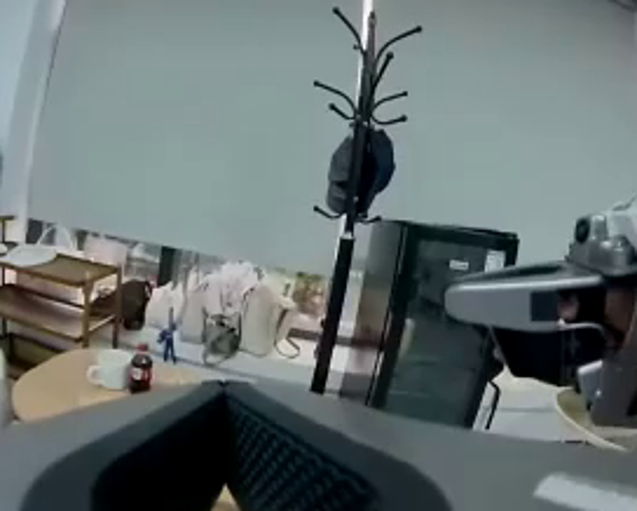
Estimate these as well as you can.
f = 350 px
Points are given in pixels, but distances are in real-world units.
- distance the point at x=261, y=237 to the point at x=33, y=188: 1.35 meters
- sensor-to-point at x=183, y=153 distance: 1.59 meters
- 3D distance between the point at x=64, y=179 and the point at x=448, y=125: 2.03 meters
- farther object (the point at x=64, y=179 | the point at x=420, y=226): the point at x=64, y=179
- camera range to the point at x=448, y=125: 1.67 meters
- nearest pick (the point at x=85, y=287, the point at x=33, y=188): the point at x=85, y=287
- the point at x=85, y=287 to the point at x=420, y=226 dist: 1.13 meters
